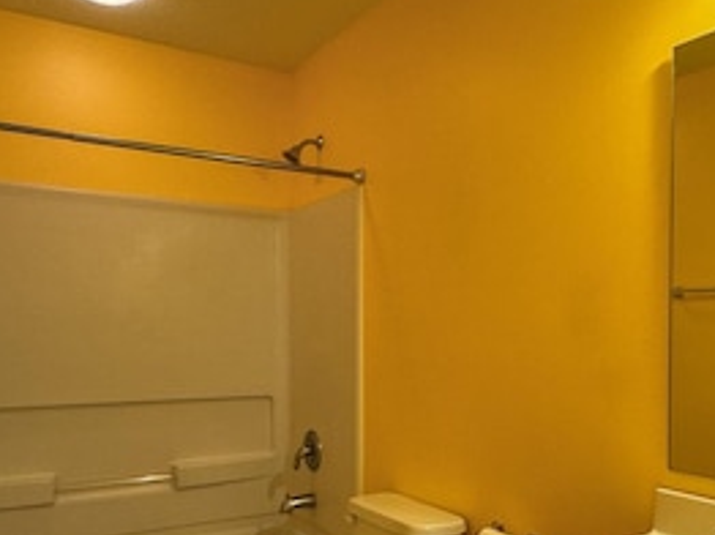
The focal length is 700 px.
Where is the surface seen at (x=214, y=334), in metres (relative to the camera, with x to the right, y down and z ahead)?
(-0.60, 0.33, 3.22)

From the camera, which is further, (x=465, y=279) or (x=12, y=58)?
(x=12, y=58)

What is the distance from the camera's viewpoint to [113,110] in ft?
10.5

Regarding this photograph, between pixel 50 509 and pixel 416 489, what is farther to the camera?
pixel 50 509

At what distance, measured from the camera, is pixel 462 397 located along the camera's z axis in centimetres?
208

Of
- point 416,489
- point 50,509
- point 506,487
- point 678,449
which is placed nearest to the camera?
point 678,449

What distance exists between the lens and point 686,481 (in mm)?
1383

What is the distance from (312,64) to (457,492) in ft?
6.57

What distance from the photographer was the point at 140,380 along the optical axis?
3077 millimetres

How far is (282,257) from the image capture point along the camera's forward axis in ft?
11.0

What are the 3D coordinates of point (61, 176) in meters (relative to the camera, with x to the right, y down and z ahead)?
(-1.13, -0.33, 3.09)

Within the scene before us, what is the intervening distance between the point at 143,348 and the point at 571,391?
200 centimetres

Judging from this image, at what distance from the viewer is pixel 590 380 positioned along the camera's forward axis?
5.38 ft

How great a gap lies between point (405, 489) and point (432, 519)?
0.31m

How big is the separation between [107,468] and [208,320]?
74cm

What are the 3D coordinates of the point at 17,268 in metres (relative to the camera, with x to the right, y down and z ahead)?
(-1.26, 0.04, 2.95)

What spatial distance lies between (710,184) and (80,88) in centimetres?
257

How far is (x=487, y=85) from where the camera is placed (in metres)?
2.08

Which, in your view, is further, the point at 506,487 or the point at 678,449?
the point at 506,487

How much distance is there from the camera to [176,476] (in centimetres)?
309

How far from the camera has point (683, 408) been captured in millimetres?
1395

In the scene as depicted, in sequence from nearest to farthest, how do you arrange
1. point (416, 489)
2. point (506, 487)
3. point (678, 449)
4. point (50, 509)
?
point (678, 449) < point (506, 487) < point (416, 489) < point (50, 509)

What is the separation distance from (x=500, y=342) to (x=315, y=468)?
1.35 meters
